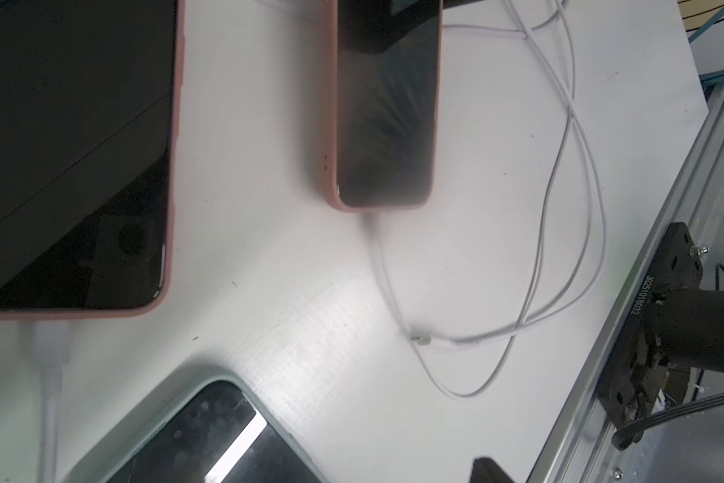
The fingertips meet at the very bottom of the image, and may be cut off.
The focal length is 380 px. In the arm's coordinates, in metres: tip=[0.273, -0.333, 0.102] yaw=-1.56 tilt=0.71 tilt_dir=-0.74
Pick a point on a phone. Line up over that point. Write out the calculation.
Phone: pixel (48, 8)
Spot straight below the gripper: (246, 390)
Error right in the picture ≈ -0.069 m
Error up in the picture ≈ 0.129 m
Picture right, in the arm's axes = (cos(yaw), sin(yaw)) = (cos(-1.56), sin(-1.56)) = (0.011, -1.000)
Picture up, in the arm's axes = (-sin(yaw), cos(yaw)) = (1.000, 0.011)
Move = error right × picture right + error up × picture up = -0.069 × (0.011, -1.000) + 0.129 × (1.000, 0.011) = (0.128, 0.070) m
New position = tip + move = (0.273, -0.333) + (0.128, 0.070) = (0.401, -0.263) m
Length of the move = √(0.128² + 0.070²) = 0.146 m
Lined up before moving (within 0.02 m)? 0.146 ≥ 0.02, so no
